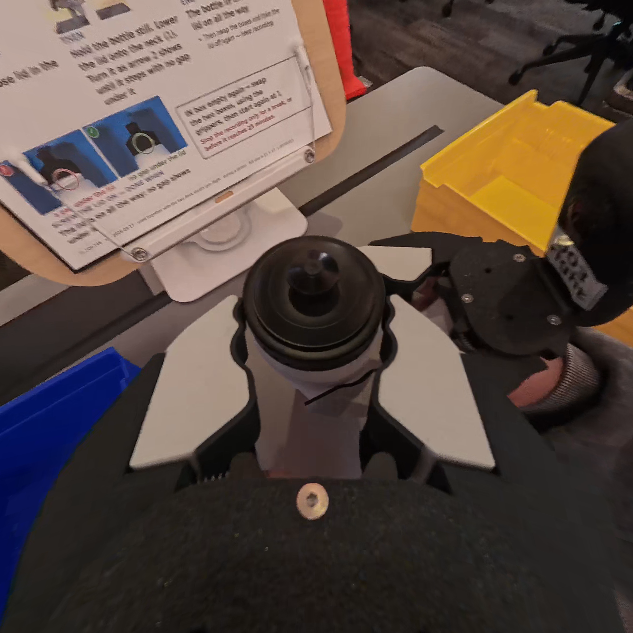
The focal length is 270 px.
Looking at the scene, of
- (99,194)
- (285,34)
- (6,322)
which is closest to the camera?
(99,194)

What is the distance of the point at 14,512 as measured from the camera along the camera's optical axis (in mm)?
274

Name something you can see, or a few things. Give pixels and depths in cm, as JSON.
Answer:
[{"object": "white bottle", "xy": [308, 370], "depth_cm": 11.8}, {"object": "black lid", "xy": [313, 294], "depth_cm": 10.5}]

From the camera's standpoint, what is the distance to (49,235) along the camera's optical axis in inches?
8.28

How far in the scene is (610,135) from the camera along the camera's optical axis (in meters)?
0.087

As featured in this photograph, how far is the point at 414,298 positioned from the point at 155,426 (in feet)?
0.586

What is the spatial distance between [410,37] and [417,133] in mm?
2186

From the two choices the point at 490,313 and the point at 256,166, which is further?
the point at 256,166

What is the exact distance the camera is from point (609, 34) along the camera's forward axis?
131.5 cm

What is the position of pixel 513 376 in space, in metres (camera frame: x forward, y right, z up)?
(0.135, 0.100, -0.030)

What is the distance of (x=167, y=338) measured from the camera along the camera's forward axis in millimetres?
345

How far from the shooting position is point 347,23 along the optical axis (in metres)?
1.380

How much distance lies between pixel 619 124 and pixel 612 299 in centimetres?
7.0

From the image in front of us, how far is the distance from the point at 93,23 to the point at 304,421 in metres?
0.364

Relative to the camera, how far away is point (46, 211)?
20.5 centimetres

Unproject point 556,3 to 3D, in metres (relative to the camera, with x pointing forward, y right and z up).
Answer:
(1.910, 1.727, 2.253)

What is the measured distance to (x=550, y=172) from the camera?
0.369 meters

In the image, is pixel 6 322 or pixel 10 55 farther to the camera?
pixel 6 322
